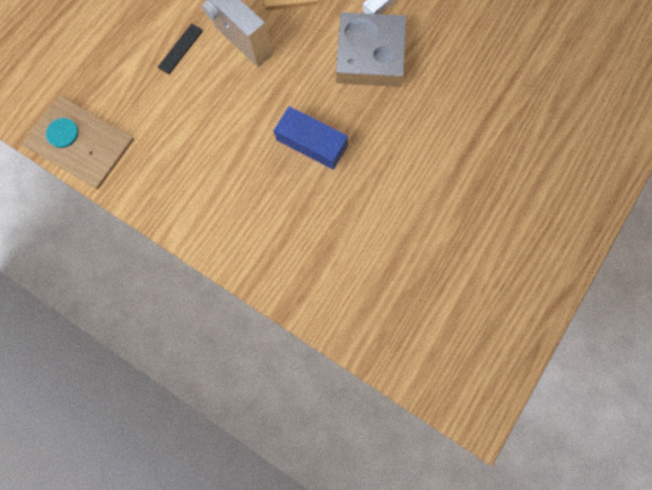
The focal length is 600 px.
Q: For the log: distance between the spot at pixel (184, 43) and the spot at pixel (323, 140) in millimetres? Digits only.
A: 272
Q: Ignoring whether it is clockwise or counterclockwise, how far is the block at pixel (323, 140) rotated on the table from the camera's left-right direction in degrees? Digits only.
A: 29
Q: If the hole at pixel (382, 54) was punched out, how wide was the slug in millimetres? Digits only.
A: 26
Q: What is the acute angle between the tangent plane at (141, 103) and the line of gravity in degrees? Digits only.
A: 90
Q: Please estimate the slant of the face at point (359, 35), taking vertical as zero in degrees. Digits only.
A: 90
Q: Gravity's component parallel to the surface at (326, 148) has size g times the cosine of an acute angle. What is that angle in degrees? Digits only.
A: 89
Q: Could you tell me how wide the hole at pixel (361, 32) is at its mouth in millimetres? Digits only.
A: 48
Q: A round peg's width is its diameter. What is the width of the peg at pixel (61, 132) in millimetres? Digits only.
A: 44
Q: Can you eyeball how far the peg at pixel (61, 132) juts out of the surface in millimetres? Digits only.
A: 7
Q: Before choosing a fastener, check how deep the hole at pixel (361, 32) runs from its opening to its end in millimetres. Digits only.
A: 12
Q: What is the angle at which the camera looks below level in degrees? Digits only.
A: 77
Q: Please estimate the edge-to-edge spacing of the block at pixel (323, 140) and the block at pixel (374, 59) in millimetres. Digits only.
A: 77
